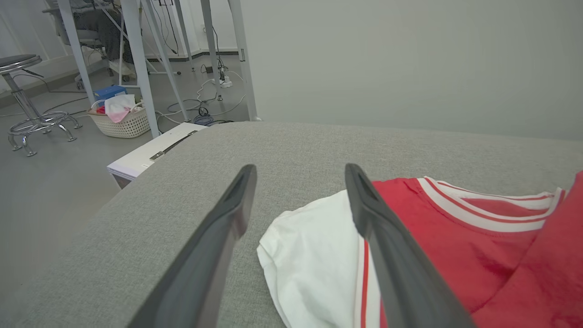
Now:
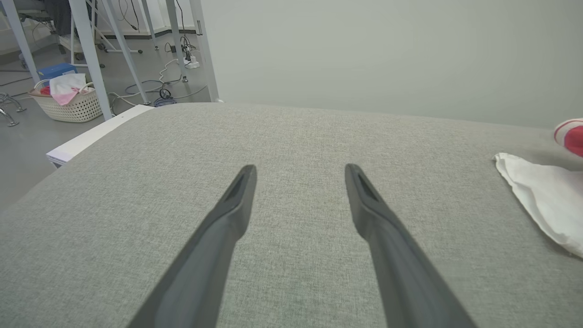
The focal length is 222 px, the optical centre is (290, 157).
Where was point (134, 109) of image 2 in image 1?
[180, 126]
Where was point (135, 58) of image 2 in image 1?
[177, 79]
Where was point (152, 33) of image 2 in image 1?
[189, 56]
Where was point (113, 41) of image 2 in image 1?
[156, 64]
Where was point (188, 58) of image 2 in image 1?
[222, 78]
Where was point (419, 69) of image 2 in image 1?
[450, 85]
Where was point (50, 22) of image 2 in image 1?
[102, 48]
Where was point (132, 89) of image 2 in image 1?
[173, 108]
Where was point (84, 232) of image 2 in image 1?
[172, 231]
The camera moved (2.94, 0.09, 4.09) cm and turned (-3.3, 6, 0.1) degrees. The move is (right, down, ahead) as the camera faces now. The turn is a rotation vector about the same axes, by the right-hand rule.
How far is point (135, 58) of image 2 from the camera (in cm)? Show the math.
Match in image 1: (177, 79)
Lens distortion: small
With the camera's turn undone = (177, 79) rotated by (3.3, -6, -0.1) degrees = (143, 59)
Disparity in x = 143 - 135 = 8 px, too small to triangulate
Depth by eye ~ 194.4 cm
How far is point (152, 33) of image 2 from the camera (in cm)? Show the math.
Match in image 1: (189, 56)
Lens distortion: small
With the camera's turn undone = (189, 56) rotated by (3.3, -6, -0.1) degrees = (156, 34)
Disparity in x = 156 - 152 = 4 px, too small to triangulate
Depth by eye ~ 223.1 cm
